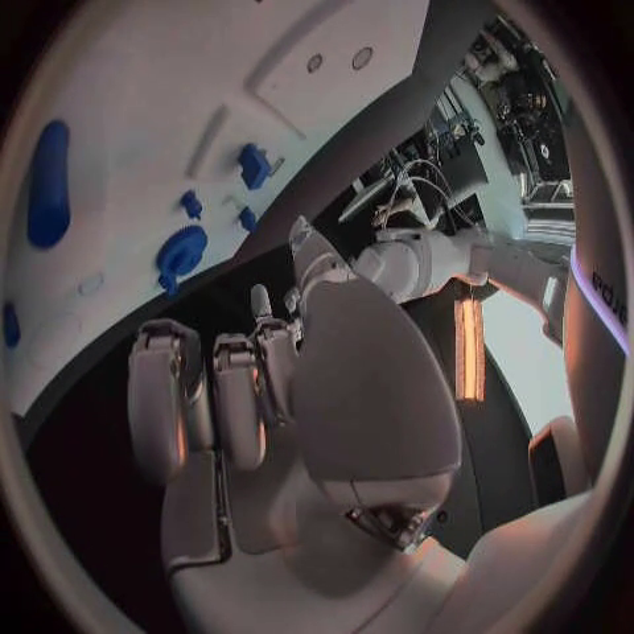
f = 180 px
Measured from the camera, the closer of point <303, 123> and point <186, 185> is point <186, 185>.
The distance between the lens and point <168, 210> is 4.2 inches.
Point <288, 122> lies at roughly 4.6 inches from the camera.
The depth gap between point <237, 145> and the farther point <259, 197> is 4.4 inches.
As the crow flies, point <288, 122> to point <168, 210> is 4.6 inches.
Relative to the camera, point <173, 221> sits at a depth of 4.8 inches.
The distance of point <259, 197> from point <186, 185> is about 4.9 inches.
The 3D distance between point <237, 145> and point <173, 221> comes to 3.0 inches.
